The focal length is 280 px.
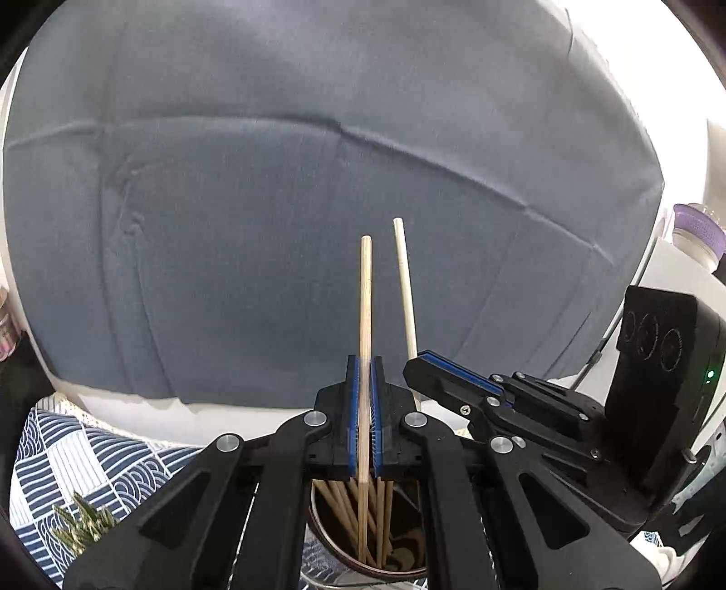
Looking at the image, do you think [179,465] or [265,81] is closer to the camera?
[265,81]

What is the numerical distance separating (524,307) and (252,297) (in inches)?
13.21

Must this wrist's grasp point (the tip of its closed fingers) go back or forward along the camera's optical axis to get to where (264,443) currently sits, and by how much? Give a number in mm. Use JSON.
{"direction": "back", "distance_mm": 60}

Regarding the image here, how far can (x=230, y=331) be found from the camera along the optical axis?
0.237 meters

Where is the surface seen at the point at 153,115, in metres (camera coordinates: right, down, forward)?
(-0.145, -0.126, 0.123)

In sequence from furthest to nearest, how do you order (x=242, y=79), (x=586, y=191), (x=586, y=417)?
1. (x=586, y=191)
2. (x=242, y=79)
3. (x=586, y=417)

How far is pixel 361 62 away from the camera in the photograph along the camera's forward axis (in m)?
0.146

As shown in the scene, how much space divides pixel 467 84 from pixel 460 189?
9.5cm

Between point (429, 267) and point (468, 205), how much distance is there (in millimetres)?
69

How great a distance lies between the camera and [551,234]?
0.279 meters

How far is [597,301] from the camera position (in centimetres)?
41.9

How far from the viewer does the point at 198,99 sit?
130 millimetres

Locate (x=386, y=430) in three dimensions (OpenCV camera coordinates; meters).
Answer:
(0.007, 0.039, 0.074)

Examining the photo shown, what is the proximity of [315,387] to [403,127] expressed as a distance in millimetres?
277

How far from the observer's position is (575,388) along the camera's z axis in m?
0.647

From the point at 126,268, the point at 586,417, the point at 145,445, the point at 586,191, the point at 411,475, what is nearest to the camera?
the point at 411,475

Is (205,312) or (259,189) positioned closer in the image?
(259,189)

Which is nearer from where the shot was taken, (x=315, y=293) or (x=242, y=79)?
(x=242, y=79)

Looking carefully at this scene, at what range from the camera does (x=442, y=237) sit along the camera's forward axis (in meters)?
0.241

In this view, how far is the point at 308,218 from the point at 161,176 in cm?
12.0

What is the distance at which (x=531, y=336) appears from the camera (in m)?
0.385

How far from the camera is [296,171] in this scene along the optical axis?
0.589 feet

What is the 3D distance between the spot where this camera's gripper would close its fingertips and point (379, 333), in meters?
0.155

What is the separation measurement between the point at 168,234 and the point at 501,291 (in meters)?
0.343

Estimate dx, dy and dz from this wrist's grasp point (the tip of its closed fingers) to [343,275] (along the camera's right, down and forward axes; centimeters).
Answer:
(-1.4, -5.2, 10.6)

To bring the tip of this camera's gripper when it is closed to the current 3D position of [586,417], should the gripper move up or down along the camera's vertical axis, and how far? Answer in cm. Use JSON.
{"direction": "down", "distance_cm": 3.3}

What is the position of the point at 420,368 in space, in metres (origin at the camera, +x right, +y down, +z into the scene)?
(0.031, 0.038, 0.138)
